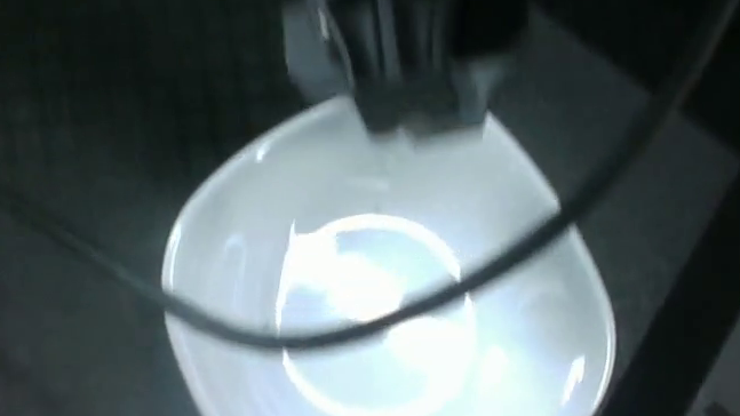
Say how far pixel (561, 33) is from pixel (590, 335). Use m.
Around 0.121 m
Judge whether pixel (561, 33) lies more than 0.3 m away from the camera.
Yes
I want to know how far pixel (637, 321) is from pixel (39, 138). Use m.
Around 0.209 m
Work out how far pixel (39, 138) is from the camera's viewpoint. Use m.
Around 0.323 m
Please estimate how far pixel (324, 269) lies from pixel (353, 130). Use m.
Around 0.046 m
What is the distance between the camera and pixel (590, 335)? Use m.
Around 0.315 m
